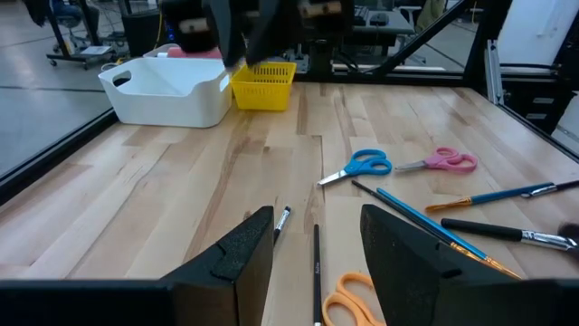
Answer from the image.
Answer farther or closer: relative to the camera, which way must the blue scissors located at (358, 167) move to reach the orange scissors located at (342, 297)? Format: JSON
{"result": "closer"}
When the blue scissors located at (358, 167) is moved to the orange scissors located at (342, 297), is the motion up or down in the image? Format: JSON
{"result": "down"}
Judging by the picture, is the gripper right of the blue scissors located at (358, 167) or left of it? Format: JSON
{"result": "left"}
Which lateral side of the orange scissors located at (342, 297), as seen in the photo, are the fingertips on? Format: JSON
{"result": "left"}
